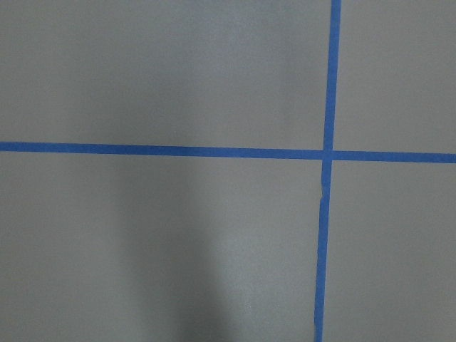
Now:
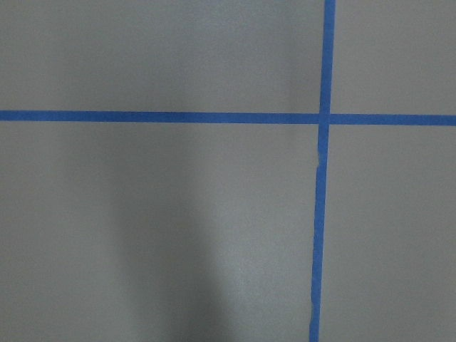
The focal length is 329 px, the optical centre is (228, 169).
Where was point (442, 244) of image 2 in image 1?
[439, 275]
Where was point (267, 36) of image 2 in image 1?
[274, 78]
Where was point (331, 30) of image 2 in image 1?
[334, 73]
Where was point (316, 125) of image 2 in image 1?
[320, 160]
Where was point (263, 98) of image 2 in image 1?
[270, 135]
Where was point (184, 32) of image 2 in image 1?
[197, 72]
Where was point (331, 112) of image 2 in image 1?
[334, 149]
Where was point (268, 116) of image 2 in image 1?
[275, 151]
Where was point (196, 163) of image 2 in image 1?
[205, 194]
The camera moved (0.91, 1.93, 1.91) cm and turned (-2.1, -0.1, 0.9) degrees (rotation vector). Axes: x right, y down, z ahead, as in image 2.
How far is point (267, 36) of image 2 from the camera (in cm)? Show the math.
In image 1: (274, 78)
Lens distortion: small
Corrected for the turn = (274, 78) rotated by (2.1, 0.1, -0.9) degrees = (274, 64)
Parallax in y = 64 - 36 = 28 px
Pixels from centre = 64 - 169 = -105 px
Depth = (focal length * move down - pixels from centre * move ahead) / parallax = (329 * 1.93 - (-105) * 1.91) / 28 = (634.97 - (-200.55)) / 28 = 835.52 / 28 = 29.8 cm
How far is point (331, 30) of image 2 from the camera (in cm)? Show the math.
In image 1: (334, 73)
Lens distortion: small
Corrected for the turn = (334, 73) rotated by (2.1, 0.1, -0.9) degrees = (334, 58)
Parallax in y = 58 - 30 = 28 px
Pixels from centre = 58 - 169 = -111 px
Depth = (focal length * move down - pixels from centre * move ahead) / parallax = (329 * 1.93 - (-111) * 1.91) / 28 = (634.97 - (-212.01)) / 28 = 846.98 / 28 = 30.2 cm
